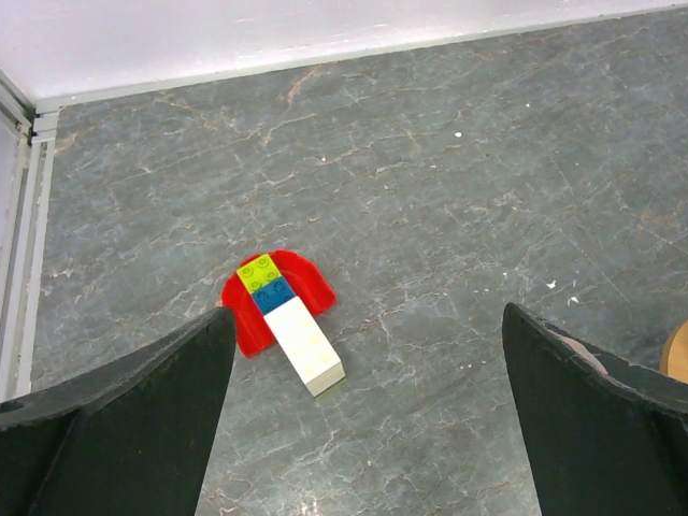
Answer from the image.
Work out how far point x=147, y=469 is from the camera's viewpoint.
about 9.2 cm
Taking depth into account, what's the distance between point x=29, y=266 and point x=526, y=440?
about 52.4 cm
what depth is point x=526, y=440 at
about 12.3 cm
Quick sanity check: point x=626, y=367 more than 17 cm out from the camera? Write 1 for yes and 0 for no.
0
